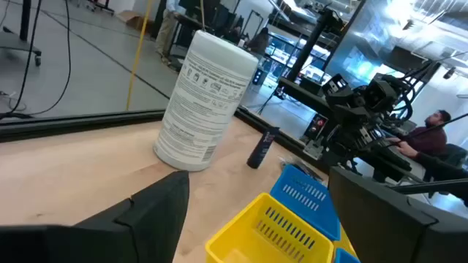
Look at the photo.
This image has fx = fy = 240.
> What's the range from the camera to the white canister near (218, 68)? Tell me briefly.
It's roughly 0.329 m from the lens.
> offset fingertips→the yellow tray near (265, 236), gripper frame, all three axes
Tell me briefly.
0.032 m to the right, 0.196 m down and 0.169 m forward in the gripper frame.
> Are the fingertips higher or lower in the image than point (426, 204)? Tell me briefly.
The fingertips are higher in the image.
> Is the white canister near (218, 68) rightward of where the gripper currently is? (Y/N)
N
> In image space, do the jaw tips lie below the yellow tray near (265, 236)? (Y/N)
N.
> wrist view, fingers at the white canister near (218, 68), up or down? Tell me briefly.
Up.
